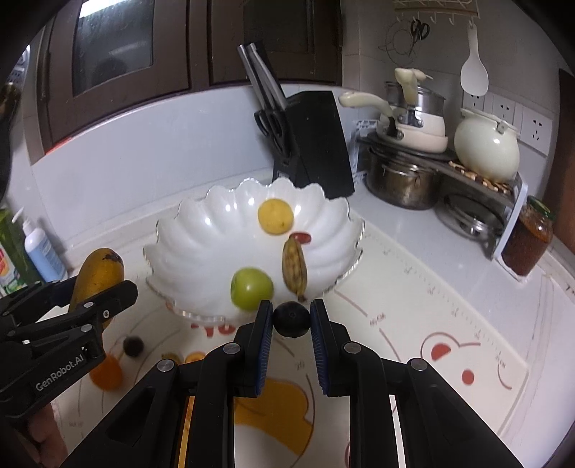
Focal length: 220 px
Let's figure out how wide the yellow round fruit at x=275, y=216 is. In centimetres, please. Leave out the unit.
5.5

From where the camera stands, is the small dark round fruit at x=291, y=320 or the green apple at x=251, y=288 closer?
small dark round fruit

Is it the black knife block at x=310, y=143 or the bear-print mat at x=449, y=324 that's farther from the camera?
black knife block

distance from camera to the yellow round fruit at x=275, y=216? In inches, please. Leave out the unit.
12.9

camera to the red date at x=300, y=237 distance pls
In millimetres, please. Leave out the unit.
328

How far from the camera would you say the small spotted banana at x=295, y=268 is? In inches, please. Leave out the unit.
10.3

